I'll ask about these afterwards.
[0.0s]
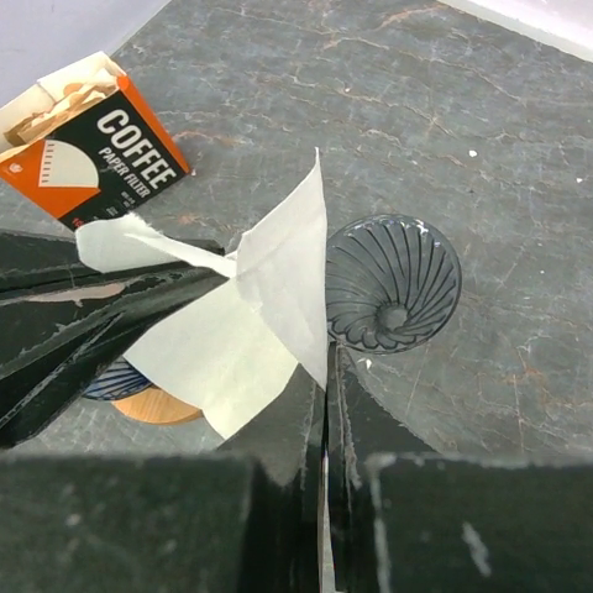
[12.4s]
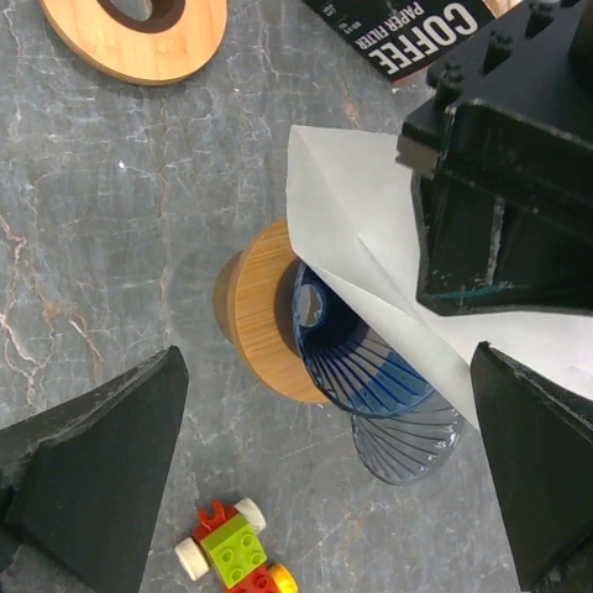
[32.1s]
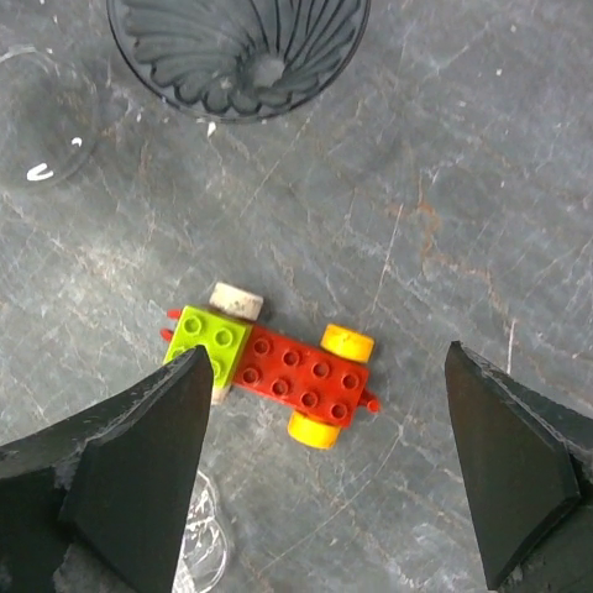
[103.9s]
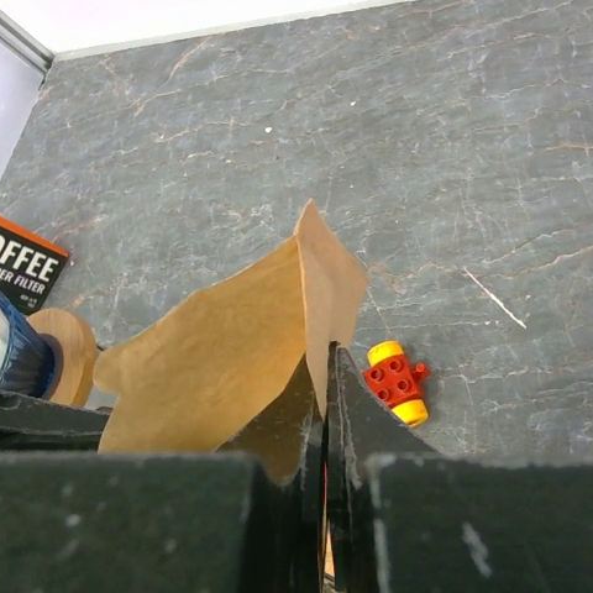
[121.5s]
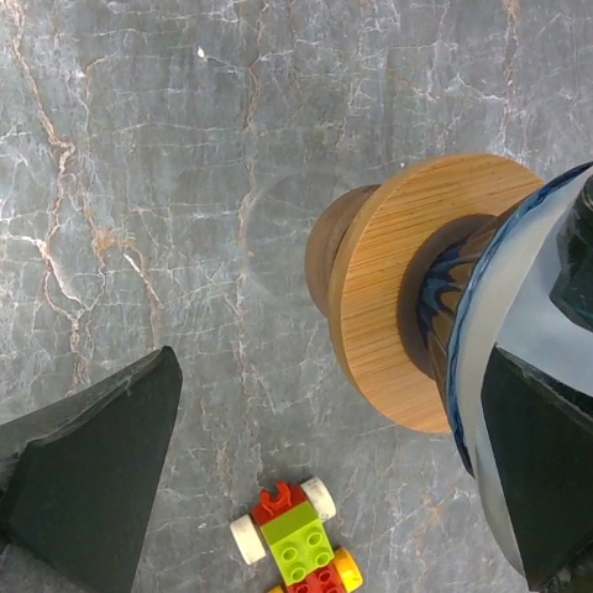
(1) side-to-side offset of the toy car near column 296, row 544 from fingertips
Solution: 0.7 inches to the left
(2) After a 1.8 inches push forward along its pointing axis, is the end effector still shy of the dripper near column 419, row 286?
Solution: Nope
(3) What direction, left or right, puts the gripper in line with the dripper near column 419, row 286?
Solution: Right
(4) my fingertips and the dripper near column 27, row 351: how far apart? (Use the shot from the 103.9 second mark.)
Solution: 10.8 inches
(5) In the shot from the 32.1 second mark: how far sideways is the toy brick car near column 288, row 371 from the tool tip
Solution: 0.8 inches to the left
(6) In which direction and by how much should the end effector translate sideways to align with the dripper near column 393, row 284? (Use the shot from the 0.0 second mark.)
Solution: 2.0 inches to the right
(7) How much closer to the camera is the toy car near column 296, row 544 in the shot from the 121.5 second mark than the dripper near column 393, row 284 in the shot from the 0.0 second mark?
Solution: 5.5 inches
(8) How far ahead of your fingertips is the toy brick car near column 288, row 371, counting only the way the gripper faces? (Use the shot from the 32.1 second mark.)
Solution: 2.4 inches
